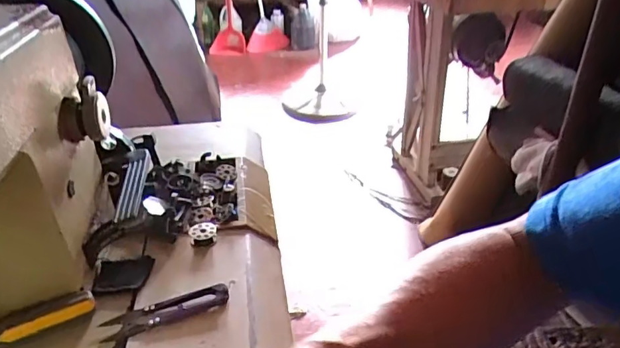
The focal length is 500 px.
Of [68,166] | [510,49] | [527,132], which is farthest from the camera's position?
[510,49]

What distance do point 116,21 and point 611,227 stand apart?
1.109 m

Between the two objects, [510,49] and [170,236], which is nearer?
[170,236]

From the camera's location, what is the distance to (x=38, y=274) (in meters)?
0.381

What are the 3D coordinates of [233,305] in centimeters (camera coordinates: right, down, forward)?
(-6.3, 10.8, 41.0)

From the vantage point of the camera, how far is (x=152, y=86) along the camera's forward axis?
1.277 m

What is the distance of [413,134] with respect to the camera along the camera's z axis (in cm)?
207.3

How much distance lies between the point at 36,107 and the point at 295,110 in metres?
2.206

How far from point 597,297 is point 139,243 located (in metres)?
0.370

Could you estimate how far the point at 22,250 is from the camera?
368 mm

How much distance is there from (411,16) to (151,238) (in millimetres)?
1629

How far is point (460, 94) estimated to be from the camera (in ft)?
6.841

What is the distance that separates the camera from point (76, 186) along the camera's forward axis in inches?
16.44

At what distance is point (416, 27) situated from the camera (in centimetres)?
185.0

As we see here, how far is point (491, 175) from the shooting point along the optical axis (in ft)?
4.395

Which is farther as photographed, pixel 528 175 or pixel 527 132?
pixel 527 132

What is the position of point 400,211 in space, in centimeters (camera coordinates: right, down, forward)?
(34.8, 14.7, 196.4)

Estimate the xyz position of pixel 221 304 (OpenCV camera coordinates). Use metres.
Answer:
(-0.072, 0.106, 0.404)

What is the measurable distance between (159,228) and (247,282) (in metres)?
0.114

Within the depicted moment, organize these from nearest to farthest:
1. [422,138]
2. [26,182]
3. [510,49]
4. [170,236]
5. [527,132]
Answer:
1. [26,182]
2. [170,236]
3. [527,132]
4. [510,49]
5. [422,138]

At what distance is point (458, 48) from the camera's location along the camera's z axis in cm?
189.0

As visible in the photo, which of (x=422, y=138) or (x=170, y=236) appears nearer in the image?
(x=170, y=236)

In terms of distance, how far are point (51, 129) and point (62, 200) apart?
5.5cm
